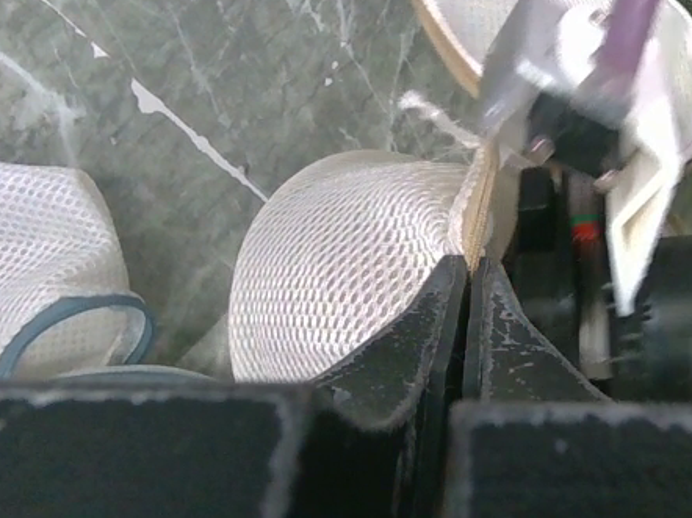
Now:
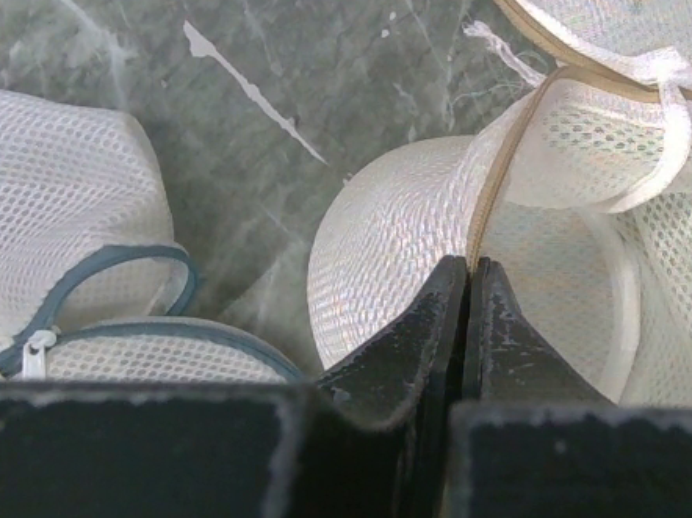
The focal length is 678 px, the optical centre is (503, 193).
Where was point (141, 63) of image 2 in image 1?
[90, 121]
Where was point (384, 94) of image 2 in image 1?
[330, 139]
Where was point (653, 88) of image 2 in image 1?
hidden
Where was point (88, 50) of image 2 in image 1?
[36, 112]
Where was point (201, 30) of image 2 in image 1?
[148, 87]
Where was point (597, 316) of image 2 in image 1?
hidden
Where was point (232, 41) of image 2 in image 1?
[179, 96]
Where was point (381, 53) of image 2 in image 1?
[325, 101]
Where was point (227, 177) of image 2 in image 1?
[180, 227]
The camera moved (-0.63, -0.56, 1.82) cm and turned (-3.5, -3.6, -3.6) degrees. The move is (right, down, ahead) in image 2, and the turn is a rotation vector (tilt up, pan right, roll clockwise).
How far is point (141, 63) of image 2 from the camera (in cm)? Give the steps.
Match in image 1: (90, 121)
Lens distortion: small
With the camera's turn undone = (90, 121) rotated by (3.5, 3.6, 3.6) degrees = (149, 58)
Parallax in x = 149 − 141 = 8 px, too small to triangulate
Estimated depth ≈ 32.7 cm
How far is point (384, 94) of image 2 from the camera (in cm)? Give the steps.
Match in image 1: (330, 139)
Lens distortion: small
With the camera's turn undone = (330, 139) rotated by (3.5, 3.6, 3.6) degrees = (379, 89)
Parallax in x = 379 − 384 = -5 px, too small to triangulate
Estimated depth ≈ 34.3 cm
